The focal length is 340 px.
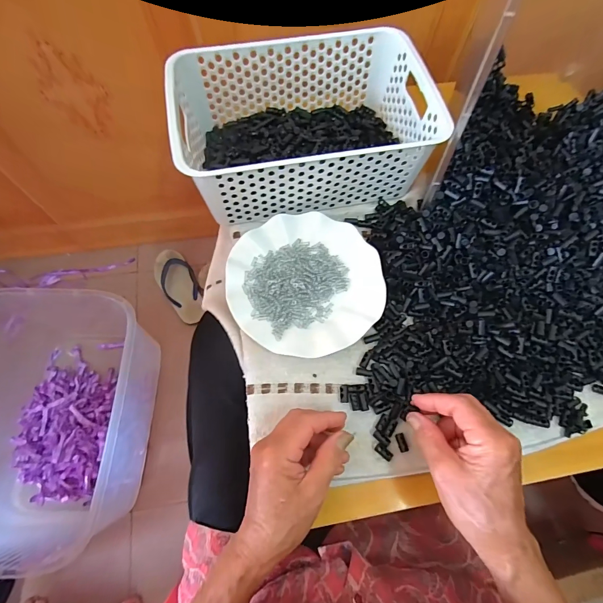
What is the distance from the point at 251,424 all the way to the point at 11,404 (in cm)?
87.8

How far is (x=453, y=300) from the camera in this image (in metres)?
0.406

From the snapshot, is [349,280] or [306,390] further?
[349,280]

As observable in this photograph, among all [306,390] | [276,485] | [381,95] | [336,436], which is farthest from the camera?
[381,95]

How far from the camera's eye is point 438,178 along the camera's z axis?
391 millimetres

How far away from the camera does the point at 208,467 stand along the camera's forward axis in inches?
16.06

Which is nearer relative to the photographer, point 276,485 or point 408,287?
point 276,485

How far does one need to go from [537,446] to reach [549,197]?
280 millimetres

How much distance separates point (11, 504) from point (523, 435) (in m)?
0.987

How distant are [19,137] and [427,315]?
30.18 inches

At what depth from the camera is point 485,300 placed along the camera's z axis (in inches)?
16.25

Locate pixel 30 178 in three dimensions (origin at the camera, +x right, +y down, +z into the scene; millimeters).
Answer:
(-588, -268, 741)

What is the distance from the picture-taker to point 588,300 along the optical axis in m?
0.386

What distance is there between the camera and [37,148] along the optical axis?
0.667m

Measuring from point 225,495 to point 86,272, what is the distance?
0.818 metres

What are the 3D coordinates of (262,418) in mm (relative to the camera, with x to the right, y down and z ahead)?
(-42, 127, 371)

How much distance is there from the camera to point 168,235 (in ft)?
3.784

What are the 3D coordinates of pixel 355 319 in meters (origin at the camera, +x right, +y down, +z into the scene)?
(0.063, 0.021, 0.400)

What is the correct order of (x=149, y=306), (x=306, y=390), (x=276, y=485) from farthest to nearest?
(x=149, y=306) > (x=306, y=390) > (x=276, y=485)

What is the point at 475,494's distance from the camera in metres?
0.264

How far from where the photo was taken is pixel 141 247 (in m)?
0.996

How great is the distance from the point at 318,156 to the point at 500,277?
25.7 cm
